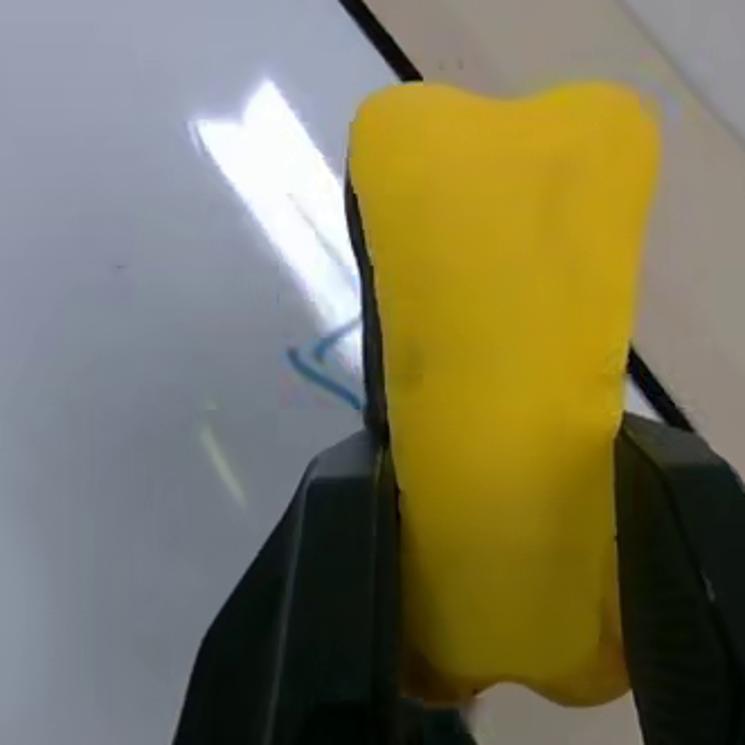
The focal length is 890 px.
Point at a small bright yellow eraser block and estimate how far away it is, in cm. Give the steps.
Location: (505, 205)
Edge pixels: (505, 100), (505, 680)
Apparent size = 680 - 100 = 580 px
True size ≈ 6.2 cm
Distance = focal length · true size / apparent size = 890 · 6.2 / 580 = 9.5 cm
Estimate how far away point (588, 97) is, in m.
0.098
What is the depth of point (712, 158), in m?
0.258
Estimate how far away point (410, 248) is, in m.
0.093
